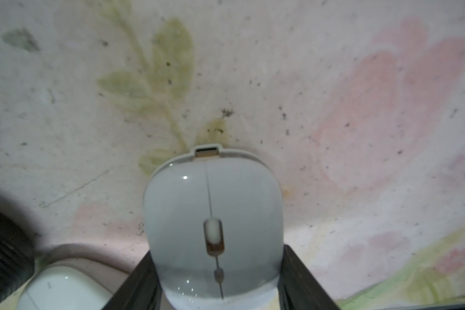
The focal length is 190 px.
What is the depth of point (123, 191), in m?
0.087
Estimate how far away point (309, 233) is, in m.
0.109
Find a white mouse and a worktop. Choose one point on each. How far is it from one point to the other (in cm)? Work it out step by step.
White mouse: at (213, 196), depth ≈ 6.9 cm
Worktop: at (360, 133), depth ≈ 8.0 cm
Offset across the image ≈ 6.6 cm
Depth offset = 8.0 - 6.9 = 1.1 cm
Straight-line distance = sqrt(offset across the image^2 + depth offset^2) = sqrt(6.6^2 + 1.1^2) = 6.7 cm
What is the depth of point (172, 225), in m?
0.071
